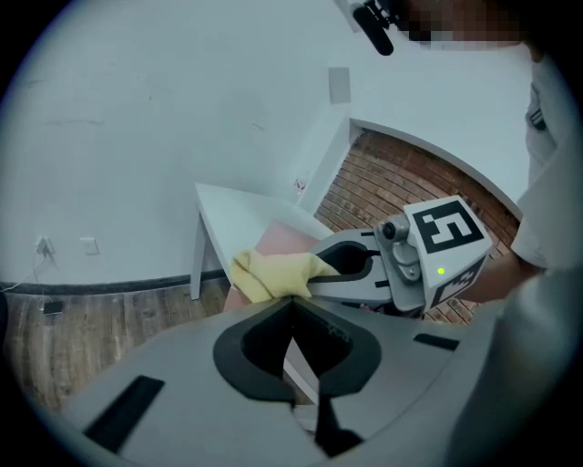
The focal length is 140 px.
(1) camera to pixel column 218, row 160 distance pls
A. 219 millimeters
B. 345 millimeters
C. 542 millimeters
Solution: C
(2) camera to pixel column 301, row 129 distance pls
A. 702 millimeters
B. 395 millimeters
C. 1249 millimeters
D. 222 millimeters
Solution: A
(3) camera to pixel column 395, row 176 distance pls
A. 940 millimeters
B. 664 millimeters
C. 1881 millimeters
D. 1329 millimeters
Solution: B
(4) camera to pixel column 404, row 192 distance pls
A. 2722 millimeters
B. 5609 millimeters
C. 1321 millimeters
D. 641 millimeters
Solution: D
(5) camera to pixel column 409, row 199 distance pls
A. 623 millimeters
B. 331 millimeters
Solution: A
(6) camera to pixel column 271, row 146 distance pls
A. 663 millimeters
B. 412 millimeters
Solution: A
